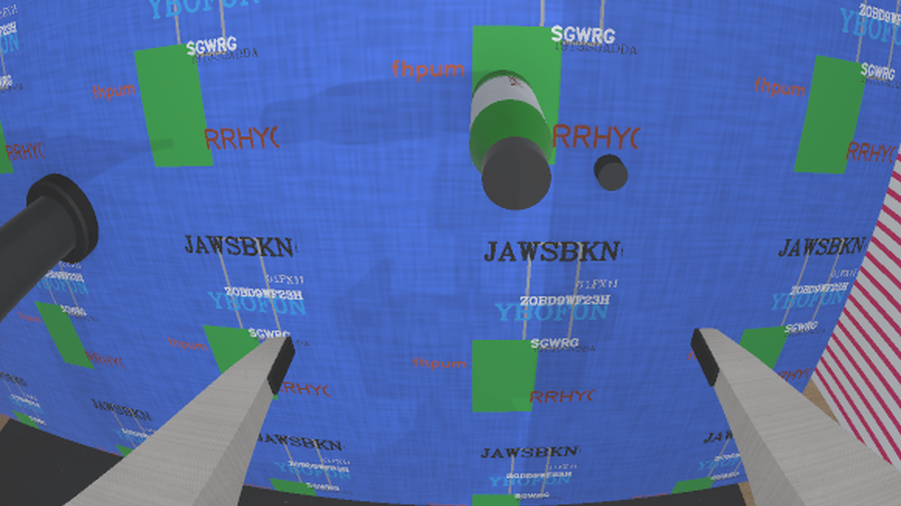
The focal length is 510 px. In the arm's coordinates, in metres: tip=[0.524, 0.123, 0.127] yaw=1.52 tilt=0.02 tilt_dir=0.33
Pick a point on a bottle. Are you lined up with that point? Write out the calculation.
Bottle: at (510, 138)
Where the gripper would land: (487, 179)
Error right in the image ≈ 0.010 m
Error up in the image ≈ 0.015 m
Image right, in the arm's axes = (cos(yaw), sin(yaw)) = (cos(1.52), sin(1.52)) = (0.051, 0.999)
Image up, in the arm's axes = (-sin(yaw), cos(yaw)) = (-0.999, 0.051)
Move = error right * image right + error up * image up = 0.010 * (0.051, 0.999) + 0.015 * (-0.999, 0.051) = (-0.014, 0.011) m
Target = tip + move = (0.524, 0.123) + (-0.014, 0.011) = (0.510, 0.134) m
Length of the move = sqrt((-0.014)^2 + 0.011^2) = 0.018 m
Lined up (within 0.02 m)? 0.018 < 0.02, so yes
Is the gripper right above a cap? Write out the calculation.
Cap: at (611, 173)
Where the gripper would land: (487, 179)
Error right in the image ≈ 0.087 m
Error up in the image ≈ -0.049 m
Image right, in the arm's axes = (cos(yaw), sin(yaw)) = (cos(1.52), sin(1.52)) = (0.051, 0.999)
Image up, in the arm's axes = (-sin(yaw), cos(yaw)) = (-0.999, 0.051)
Move = error right * image right + error up * image up = 0.087 * (0.051, 0.999) + (-0.049) * (-0.999, 0.051) = (0.053, 0.084) m
Target = tip + move = (0.524, 0.123) + (0.053, 0.084) = (0.577, 0.207) m
Length of the move = sqrt(0.053^2 + 0.084^2) = 0.099 m
Lined up (within 0.02 m)? 0.099 >= 0.02, so no
